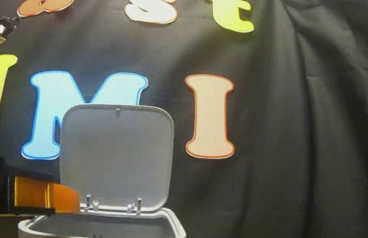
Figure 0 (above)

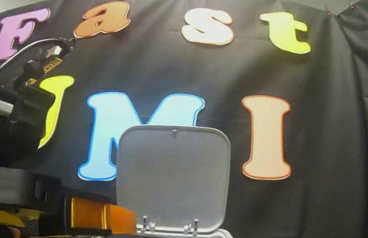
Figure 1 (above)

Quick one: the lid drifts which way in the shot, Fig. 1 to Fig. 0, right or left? left
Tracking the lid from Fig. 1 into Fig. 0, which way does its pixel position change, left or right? left
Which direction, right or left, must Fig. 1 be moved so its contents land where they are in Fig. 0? left
